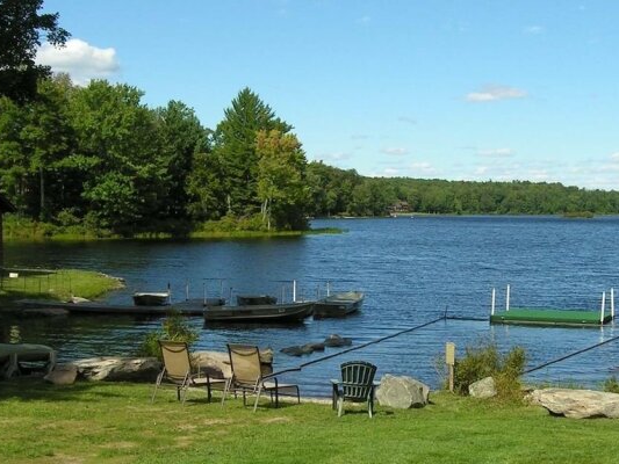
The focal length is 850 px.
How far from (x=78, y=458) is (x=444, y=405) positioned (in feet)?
22.6

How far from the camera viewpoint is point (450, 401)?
1482 centimetres

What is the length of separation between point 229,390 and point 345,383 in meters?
2.41

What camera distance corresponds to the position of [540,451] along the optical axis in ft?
31.5

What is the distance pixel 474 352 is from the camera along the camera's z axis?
18.0m

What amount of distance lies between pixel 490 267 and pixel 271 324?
4085cm

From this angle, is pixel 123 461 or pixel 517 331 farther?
pixel 517 331

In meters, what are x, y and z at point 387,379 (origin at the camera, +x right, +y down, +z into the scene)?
(1.34, 2.56, 14.58)

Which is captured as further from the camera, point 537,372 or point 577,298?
point 577,298

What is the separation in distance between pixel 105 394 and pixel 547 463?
810cm

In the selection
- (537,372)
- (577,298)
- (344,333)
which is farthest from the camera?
(577,298)

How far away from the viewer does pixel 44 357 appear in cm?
1735

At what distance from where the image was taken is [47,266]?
58.7 meters

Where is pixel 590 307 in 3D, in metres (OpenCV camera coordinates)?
(15.90, 4.30, 47.58)

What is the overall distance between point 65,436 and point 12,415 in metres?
1.73

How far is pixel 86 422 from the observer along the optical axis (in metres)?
11.7

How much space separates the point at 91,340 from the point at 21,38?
35.6ft

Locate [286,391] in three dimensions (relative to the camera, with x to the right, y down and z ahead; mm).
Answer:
(-452, 3113, 16495)

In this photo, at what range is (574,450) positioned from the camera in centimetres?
971

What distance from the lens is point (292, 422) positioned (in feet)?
40.2

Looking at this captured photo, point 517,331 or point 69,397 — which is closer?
point 69,397

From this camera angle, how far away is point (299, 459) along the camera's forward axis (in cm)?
928

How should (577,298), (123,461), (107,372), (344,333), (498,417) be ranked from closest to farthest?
(123,461), (498,417), (107,372), (344,333), (577,298)
